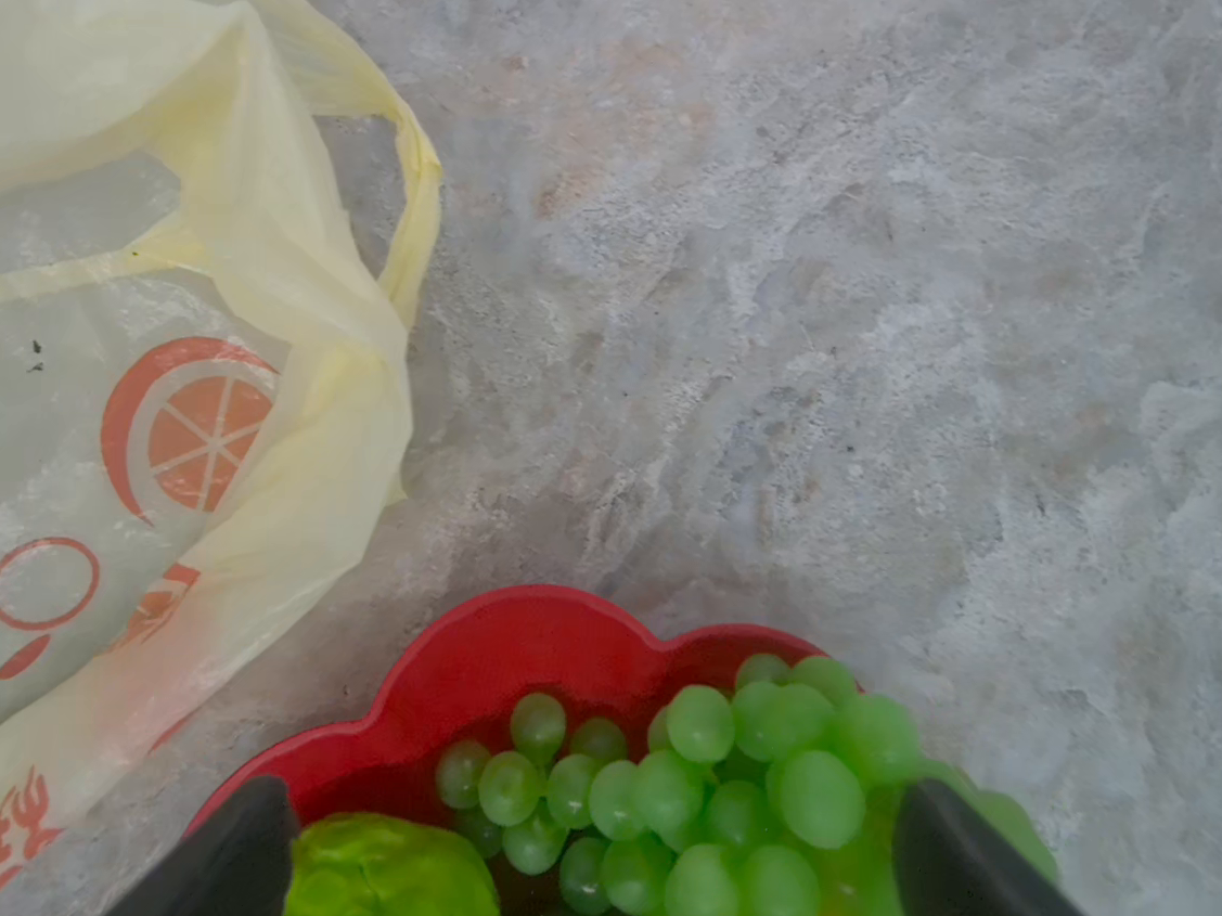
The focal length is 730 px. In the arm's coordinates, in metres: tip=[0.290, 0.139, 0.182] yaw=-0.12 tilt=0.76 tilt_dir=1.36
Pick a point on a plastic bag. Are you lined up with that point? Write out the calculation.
Plastic bag: pixel (9, 387)
Where the gripper would land if lowered straight down: (570, 713)
Offset right in the picture ≈ -0.205 m
Offset up in the picture ≈ 0.101 m
Picture right, in the arm's axes = (cos(yaw), sin(yaw)) = (cos(-0.12), sin(-0.12)) = (0.993, -0.120)
Picture up, in the arm's axes = (-sin(yaw), cos(yaw)) = (0.120, 0.993)
Move = offset right · picture right + offset up · picture up = -0.205 · (0.993, -0.120) + 0.101 · (0.120, 0.993) = (-0.191, 0.125) m
Goal = tip + move = (0.290, 0.139) + (-0.191, 0.125) = (0.099, 0.264) m
Length of the move = √((-0.191)² + 0.125²) = 0.228 m
Lined up (within 0.02 m)? 0.228 ≥ 0.02, so no
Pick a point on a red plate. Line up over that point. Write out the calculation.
Red plate: pixel (522, 640)
Where the gripper would land if lowered straight down: (570, 713)
Offset right in the picture ≈ -0.017 m
Offset up in the picture ≈ 0.020 m
Picture right, in the arm's axes = (cos(yaw), sin(yaw)) = (cos(-0.12), sin(-0.12)) = (0.993, -0.120)
Picture up, in the arm's axes = (-sin(yaw), cos(yaw)) = (0.120, 0.993)
Move = offset right · picture right + offset up · picture up = -0.017 · (0.993, -0.120) + 0.020 · (0.120, 0.993) = (-0.014, 0.022) m
Goal = tip + move = (0.290, 0.139) + (-0.014, 0.022) = (0.276, 0.161) m
Length of the move = √((-0.014)² + 0.022²) = 0.026 m
Already lined up (within 0.02 m)? 0.026 ≥ 0.02, so no
